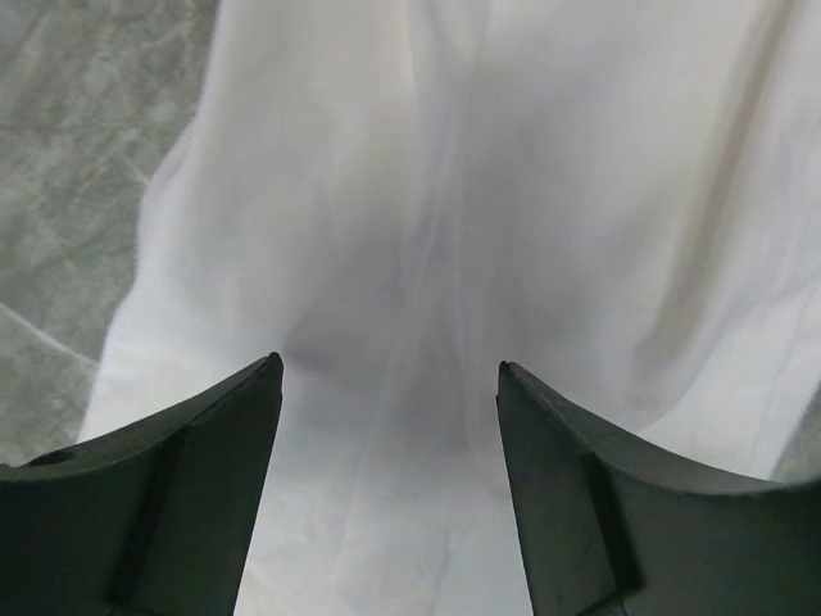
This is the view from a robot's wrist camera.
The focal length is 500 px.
> Measure the gap from the fingertips to the cloth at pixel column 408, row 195. I need it in cm. Leave out the unit.
6.0
